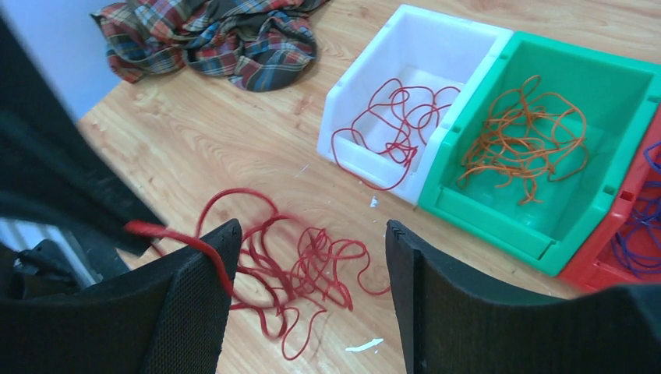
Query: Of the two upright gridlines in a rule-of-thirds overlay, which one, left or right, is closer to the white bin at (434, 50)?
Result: Right
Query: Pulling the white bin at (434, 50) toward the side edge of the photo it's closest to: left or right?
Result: Right
